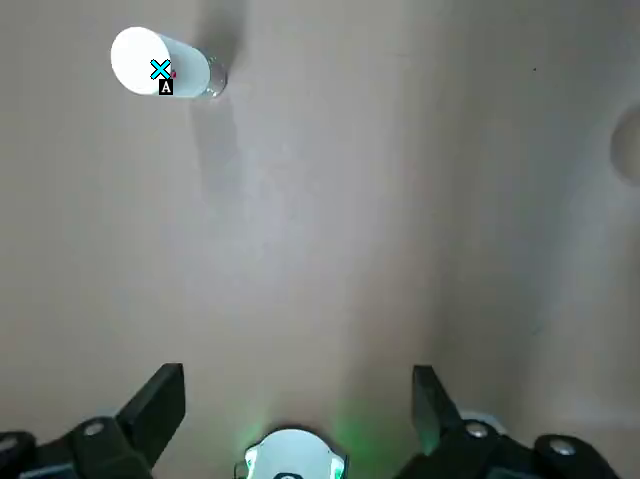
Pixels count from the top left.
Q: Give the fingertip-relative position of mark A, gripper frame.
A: Left by 15.0 cm, up by 19.1 cm, forward by 23.6 cm.
